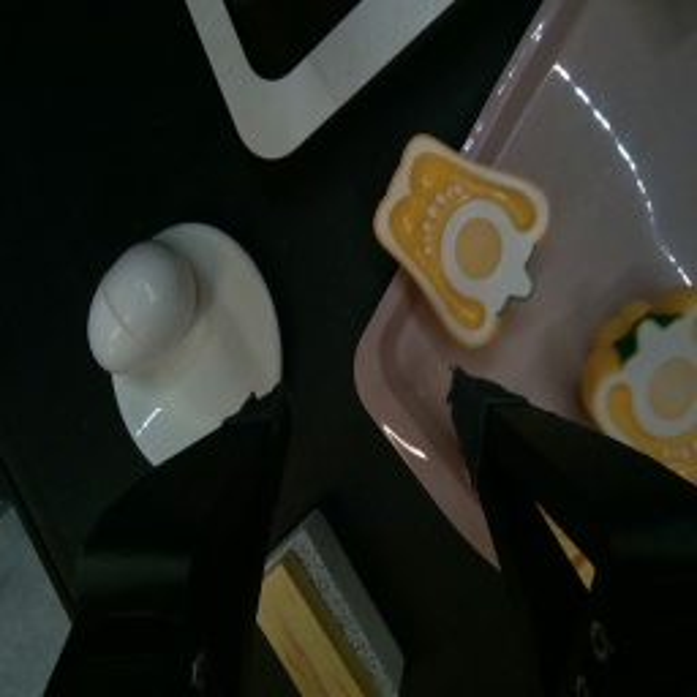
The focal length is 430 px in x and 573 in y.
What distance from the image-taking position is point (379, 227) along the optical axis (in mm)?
156

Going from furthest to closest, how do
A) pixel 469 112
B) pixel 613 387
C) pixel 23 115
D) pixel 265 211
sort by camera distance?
1. pixel 23 115
2. pixel 265 211
3. pixel 469 112
4. pixel 613 387

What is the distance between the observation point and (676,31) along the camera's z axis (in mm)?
150

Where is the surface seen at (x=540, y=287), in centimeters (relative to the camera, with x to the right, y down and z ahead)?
(7.7, -1.9, 17.0)

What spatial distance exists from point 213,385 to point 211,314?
26 millimetres

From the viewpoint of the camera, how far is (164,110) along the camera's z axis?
221 millimetres

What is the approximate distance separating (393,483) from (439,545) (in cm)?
2.9

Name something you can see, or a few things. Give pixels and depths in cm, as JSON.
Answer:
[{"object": "plate", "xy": [235, 338], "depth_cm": 20.5}]

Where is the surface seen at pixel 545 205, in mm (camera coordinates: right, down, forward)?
(67, -37, 145)

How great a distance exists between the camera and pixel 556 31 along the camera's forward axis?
15.6 cm

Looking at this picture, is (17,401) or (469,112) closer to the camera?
(469,112)

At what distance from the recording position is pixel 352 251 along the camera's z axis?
0.194 m

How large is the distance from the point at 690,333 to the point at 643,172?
50 millimetres

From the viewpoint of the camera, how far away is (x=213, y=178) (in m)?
0.214

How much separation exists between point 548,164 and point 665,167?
0.130 feet

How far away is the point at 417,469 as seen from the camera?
184 mm

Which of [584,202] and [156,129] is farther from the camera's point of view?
[156,129]

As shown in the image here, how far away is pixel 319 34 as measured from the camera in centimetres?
15.3
